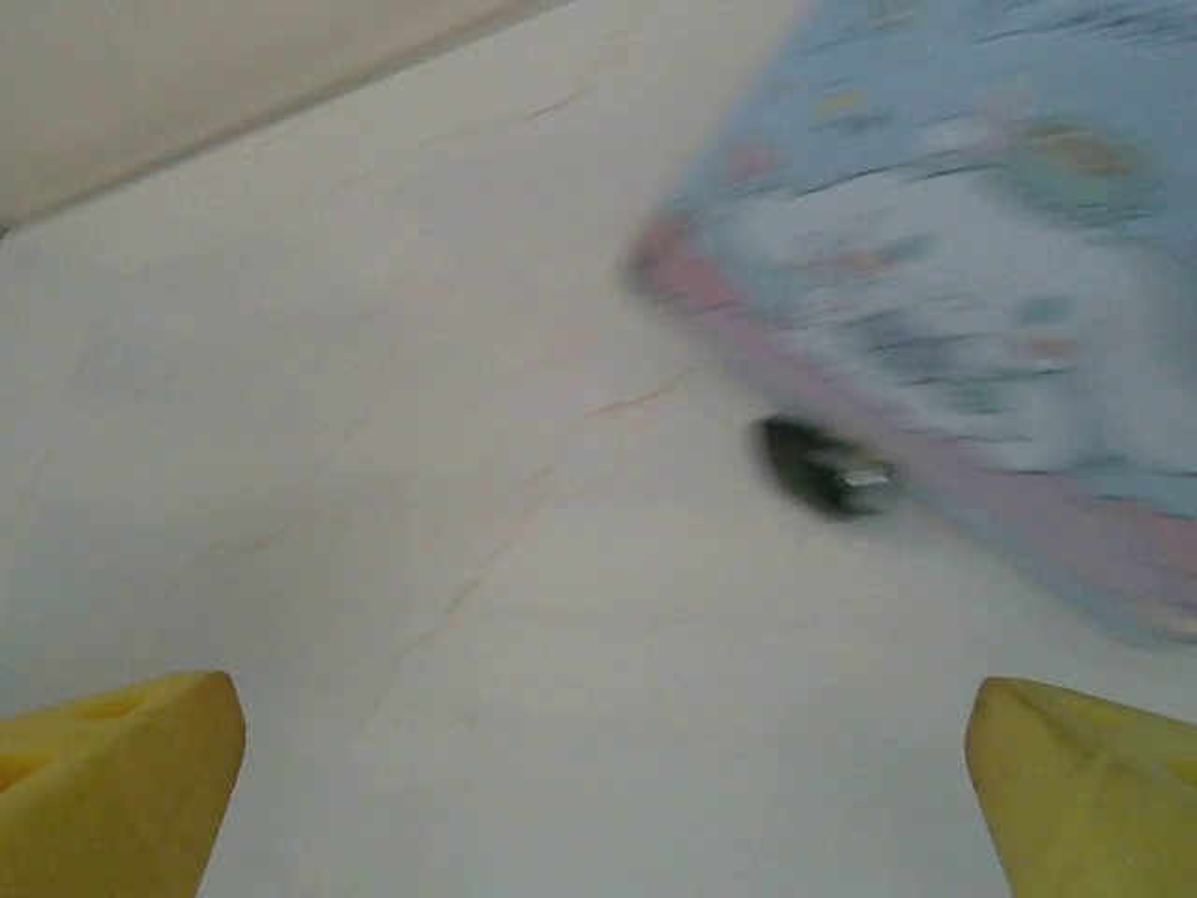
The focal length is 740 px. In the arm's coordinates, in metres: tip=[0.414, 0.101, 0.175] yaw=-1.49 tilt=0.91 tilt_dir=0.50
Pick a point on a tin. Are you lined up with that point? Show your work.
Tin: at (954, 262)
Going straight down, the gripper lands at: (840, 710)
Gap right in the image: about 0.050 m
Gap up in the image: about 0.101 m
Image right, in the arm's axes = (cos(yaw), sin(yaw)) = (cos(-1.49), sin(-1.49)) = (0.081, -0.997)
Image up, in the arm's axes = (-sin(yaw), cos(yaw)) = (0.997, 0.081)
Move = gap right * image right + gap up * image up = 0.050 * (0.081, -0.997) + 0.101 * (0.997, 0.081) = (0.105, -0.042) m
New position = tip + move = (0.414, 0.101) + (0.105, -0.042) = (0.519, 0.059) m
Length of the move = sqrt(0.105^2 + (-0.042)^2) = 0.113 m
Lined up (within 0.02 m)? 0.113 >= 0.02, so no
